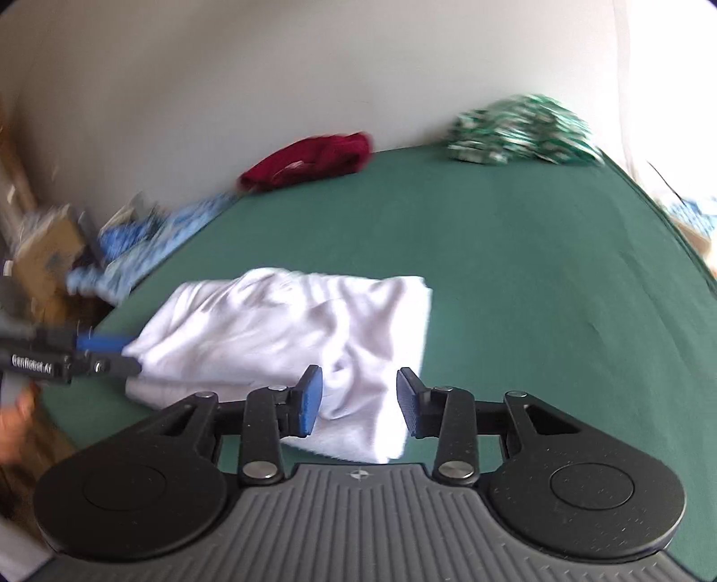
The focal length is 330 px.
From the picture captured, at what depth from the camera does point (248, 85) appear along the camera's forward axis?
0.706 metres

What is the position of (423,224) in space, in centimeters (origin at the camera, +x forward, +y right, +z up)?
(38.1, 7.2, 8.0)

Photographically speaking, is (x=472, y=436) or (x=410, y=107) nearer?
(x=472, y=436)

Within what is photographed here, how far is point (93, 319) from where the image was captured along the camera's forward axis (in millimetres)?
1038

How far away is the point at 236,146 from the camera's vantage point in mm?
832

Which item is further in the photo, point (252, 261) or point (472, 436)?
point (252, 261)

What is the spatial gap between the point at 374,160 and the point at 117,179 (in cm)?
112.5

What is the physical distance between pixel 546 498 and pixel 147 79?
123.8 cm

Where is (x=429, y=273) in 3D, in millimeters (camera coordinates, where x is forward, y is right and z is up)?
(301, 62, 18)

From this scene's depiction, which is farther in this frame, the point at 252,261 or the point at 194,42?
the point at 194,42

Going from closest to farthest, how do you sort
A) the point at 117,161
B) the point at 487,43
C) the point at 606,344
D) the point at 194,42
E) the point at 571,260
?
the point at 606,344
the point at 571,260
the point at 487,43
the point at 194,42
the point at 117,161

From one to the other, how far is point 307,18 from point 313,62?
0.386ft

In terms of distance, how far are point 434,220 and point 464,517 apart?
14.56 inches

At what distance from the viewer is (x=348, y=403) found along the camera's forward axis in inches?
5.92

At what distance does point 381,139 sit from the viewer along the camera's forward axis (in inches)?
28.34

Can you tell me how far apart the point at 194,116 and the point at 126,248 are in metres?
0.459

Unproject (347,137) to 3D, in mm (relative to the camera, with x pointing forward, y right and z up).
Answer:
(645, -32, 325)

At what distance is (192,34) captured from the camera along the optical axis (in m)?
0.625

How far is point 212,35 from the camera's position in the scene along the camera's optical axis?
2.038ft

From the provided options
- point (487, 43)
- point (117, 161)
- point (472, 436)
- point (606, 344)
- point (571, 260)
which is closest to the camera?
point (472, 436)

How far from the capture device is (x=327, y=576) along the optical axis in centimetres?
3.3

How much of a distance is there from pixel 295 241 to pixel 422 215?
17.0cm

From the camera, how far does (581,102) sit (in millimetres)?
506
